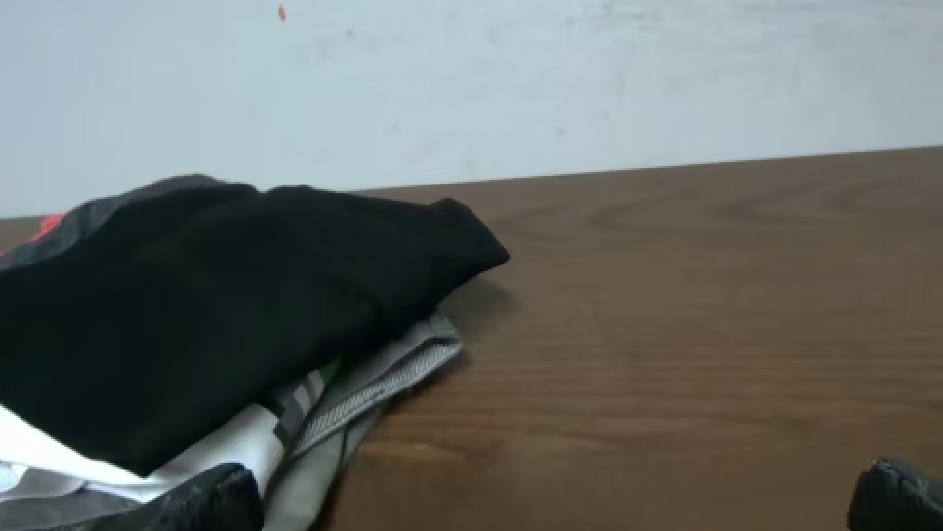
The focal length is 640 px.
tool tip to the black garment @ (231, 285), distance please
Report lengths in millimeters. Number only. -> 246
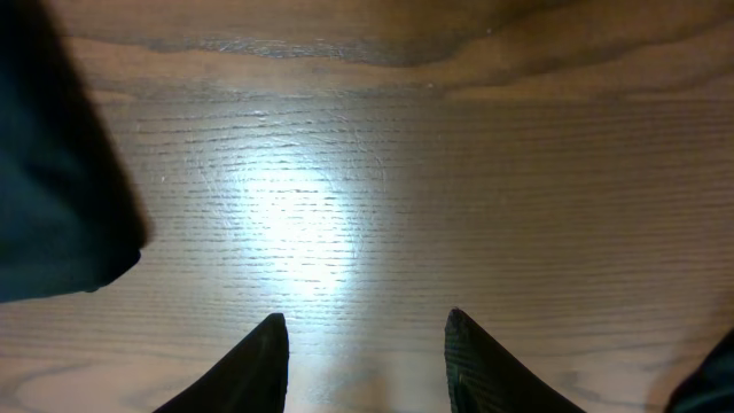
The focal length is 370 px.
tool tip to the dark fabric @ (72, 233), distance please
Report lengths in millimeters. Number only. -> 161
